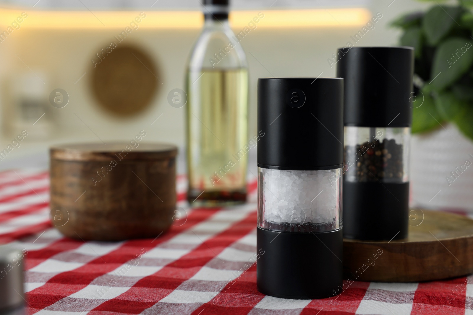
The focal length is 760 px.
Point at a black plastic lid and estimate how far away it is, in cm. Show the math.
Pixel: (300, 123)
Endpoints: (300, 78), (300, 169)
Span in pixels = 169 - 78 = 91 px
True span ≈ 5.9 cm
Depth = focal length · true span / span in pixels = 760 · 5.9 / 91 = 49.3 cm
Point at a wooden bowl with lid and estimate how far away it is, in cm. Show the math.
Pixel: (113, 190)
Endpoints: (50, 193), (175, 185)
Span in pixels = √((175 - 50)² + (193 - 185)²) = 125 px
True span ≈ 10.6 cm
Depth = focal length · true span / span in pixels = 760 · 10.6 / 125 = 64.4 cm
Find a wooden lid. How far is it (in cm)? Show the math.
Pixel: (113, 151)
Endpoints: (49, 152), (176, 151)
Span in pixels = √((176 - 49)² + (152 - 151)²) = 127 px
True span ≈ 10.9 cm
Depth = focal length · true span / span in pixels = 760 · 10.9 / 127 = 65.2 cm
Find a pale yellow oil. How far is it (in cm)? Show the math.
Pixel: (216, 135)
Endpoints: (216, 204), (218, 69)
Span in pixels = √((218 - 216)² + (204 - 69)²) = 135 px
True span ≈ 14.3 cm
Depth = focal length · true span / span in pixels = 760 · 14.3 / 135 = 80.5 cm
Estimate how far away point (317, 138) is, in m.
0.496
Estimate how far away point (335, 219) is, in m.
0.511
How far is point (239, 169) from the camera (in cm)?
80.5
